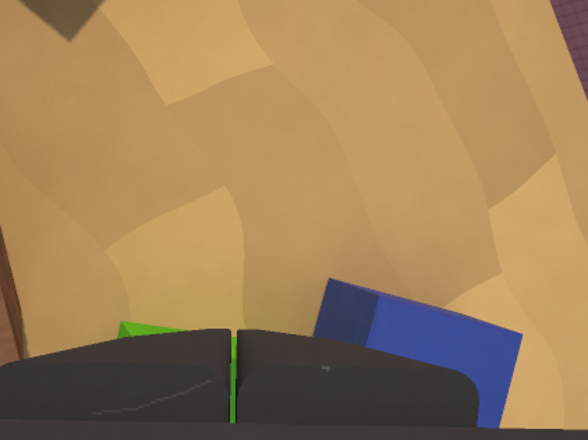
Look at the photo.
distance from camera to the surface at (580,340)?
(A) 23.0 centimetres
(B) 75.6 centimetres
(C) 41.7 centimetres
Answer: A
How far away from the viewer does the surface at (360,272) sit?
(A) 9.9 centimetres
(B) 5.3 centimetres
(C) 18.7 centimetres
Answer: C
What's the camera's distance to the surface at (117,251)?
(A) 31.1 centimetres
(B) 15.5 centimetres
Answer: B
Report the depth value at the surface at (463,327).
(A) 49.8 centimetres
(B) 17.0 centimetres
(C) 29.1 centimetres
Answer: B
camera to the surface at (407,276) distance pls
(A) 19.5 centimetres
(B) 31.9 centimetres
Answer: A
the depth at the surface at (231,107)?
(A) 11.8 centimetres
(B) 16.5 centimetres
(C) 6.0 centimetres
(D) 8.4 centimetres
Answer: B
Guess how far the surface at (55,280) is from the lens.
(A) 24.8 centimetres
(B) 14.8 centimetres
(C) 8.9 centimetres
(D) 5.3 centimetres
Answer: B
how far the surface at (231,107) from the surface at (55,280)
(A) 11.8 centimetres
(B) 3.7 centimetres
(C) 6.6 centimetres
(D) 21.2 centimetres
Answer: C
